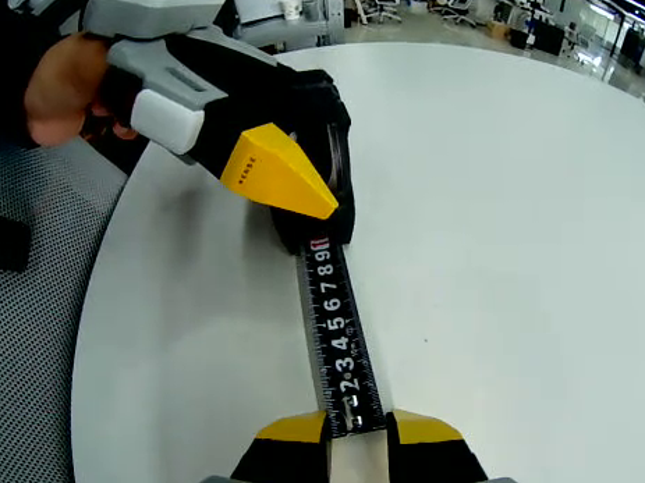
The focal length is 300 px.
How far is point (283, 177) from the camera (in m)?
0.11
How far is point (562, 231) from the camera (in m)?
0.17
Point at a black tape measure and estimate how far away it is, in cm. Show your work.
Location: (337, 345)
Edge pixels: (311, 343), (361, 330)
Apparent size = sqrt((361 - 311)^2 + (343 - 330)^2) = 52 px
Physical size: about 2.3 cm
Distance from the camera = focal length * physical size / apparent size = 300 * 2.3 / 52 = 13.3 cm
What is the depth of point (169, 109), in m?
0.09
